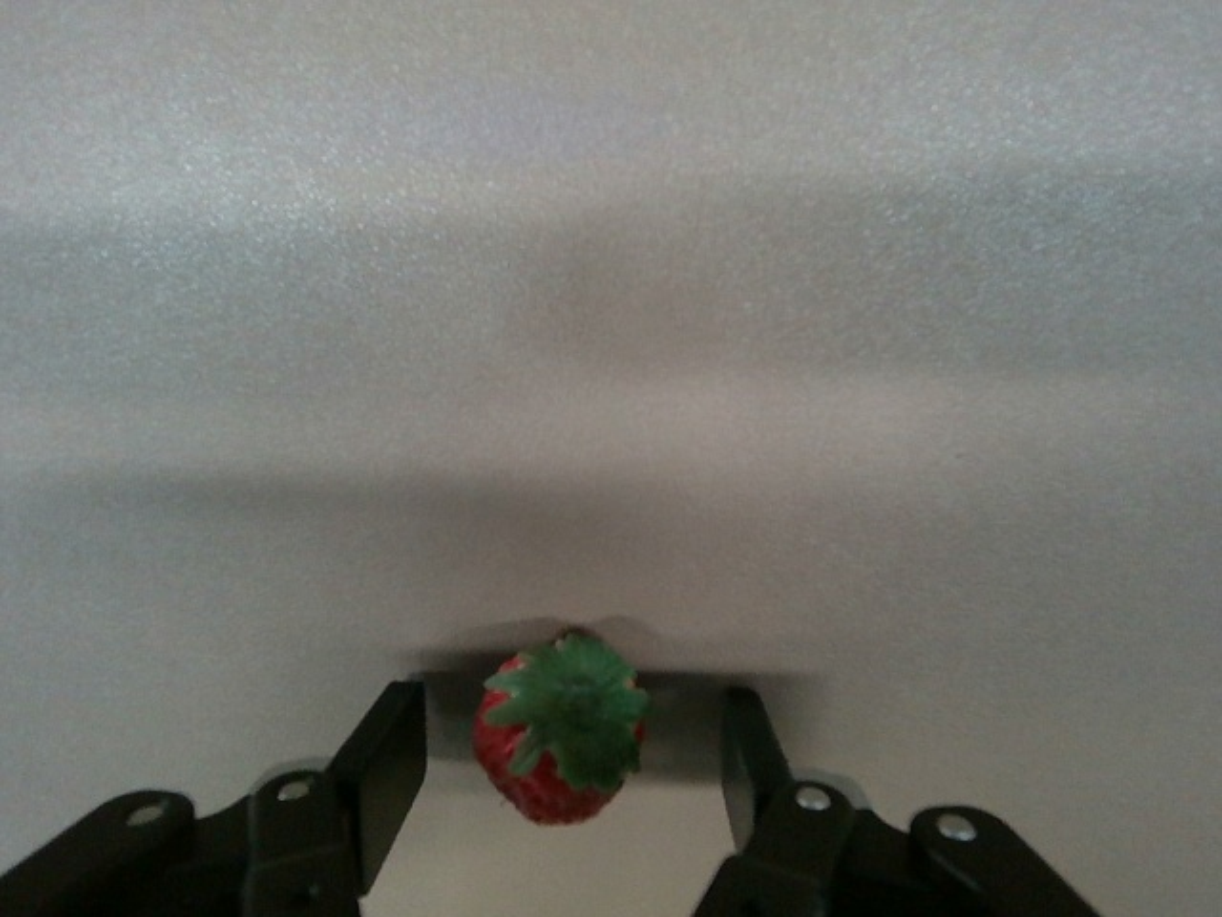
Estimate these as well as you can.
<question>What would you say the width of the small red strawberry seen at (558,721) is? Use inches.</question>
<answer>1.2</answer>
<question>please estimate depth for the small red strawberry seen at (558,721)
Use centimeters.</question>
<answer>12.8</answer>
